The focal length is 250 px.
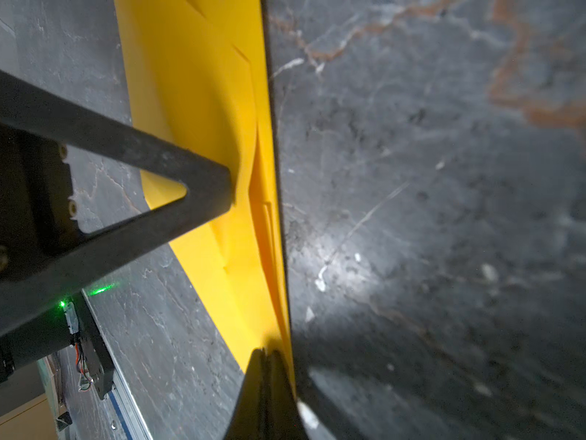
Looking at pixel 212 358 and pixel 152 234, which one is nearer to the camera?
pixel 152 234

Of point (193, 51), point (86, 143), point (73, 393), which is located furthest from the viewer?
point (73, 393)

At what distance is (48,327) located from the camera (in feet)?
0.82

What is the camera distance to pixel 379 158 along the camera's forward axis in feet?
0.21

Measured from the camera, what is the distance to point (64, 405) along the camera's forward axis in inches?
20.59

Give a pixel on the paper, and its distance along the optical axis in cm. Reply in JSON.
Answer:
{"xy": [197, 95], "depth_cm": 9.3}

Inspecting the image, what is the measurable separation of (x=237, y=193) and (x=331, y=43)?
0.166 feet

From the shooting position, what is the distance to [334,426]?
8.5cm

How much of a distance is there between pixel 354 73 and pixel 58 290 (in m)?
0.10

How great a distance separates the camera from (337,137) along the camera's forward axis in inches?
2.67

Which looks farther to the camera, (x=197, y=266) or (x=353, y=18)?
(x=197, y=266)

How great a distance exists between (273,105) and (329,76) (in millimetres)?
19

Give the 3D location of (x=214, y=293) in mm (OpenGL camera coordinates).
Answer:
(-37, -32, -111)

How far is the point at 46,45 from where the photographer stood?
0.658 feet

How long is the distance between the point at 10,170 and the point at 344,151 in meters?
0.09

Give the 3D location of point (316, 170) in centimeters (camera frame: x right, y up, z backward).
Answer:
(0.6, 1.3, -7.3)

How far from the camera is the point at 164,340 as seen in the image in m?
0.15

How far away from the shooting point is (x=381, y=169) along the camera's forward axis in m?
0.06
